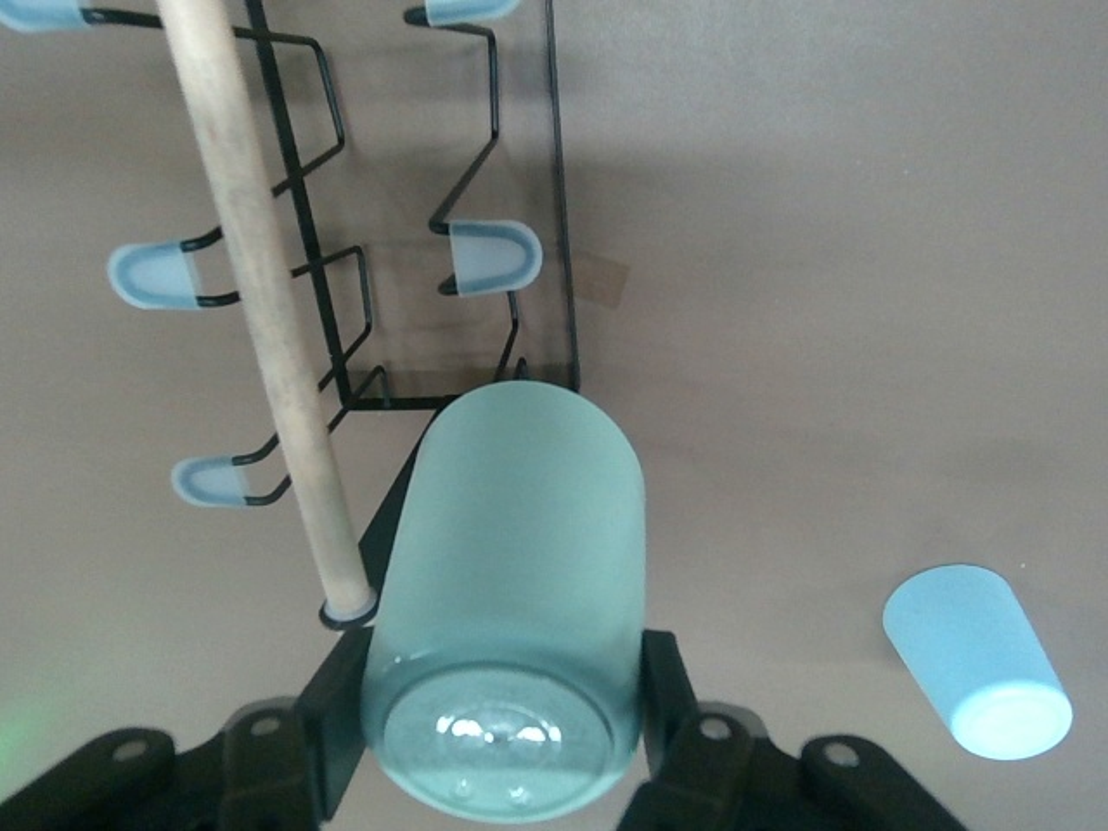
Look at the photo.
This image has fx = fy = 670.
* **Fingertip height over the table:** 21.5 cm.
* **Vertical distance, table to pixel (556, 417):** 17.3 cm.
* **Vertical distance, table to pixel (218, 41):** 17.4 cm.
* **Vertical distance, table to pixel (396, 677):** 24.7 cm.
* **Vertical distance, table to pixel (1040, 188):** 0.0 cm.
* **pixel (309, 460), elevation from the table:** 17.6 cm.
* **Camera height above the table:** 33.2 cm.
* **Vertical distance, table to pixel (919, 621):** 2.5 cm.
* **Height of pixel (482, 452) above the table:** 18.9 cm.
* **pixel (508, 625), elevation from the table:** 24.2 cm.
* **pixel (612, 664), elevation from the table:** 24.2 cm.
